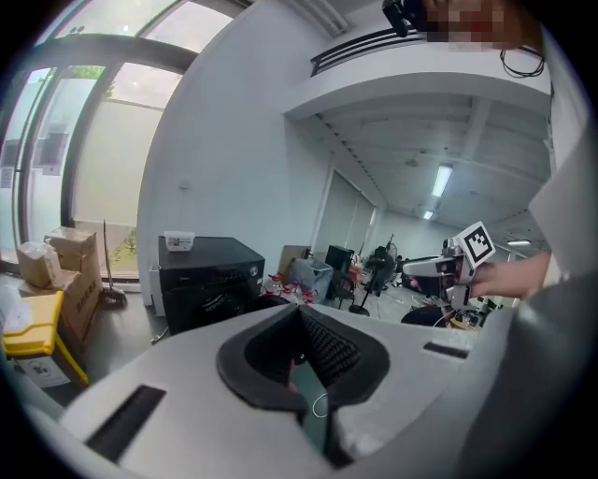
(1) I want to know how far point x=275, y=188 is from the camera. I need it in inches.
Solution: 66.6 in
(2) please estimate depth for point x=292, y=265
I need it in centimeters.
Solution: 220.8 cm
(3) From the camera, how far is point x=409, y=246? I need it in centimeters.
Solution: 446.8 cm
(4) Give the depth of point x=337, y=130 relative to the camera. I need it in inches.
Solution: 74.7 in
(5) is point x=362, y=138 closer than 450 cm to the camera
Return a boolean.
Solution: True
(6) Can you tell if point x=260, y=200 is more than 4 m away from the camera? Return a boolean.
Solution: False
